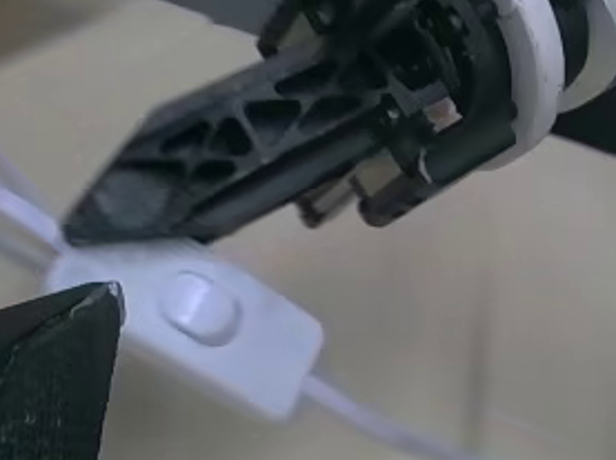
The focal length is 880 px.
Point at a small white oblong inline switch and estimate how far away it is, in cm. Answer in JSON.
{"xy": [201, 307], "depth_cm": 16.9}
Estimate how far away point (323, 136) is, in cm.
19.4
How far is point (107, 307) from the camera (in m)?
0.098
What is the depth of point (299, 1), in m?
0.203
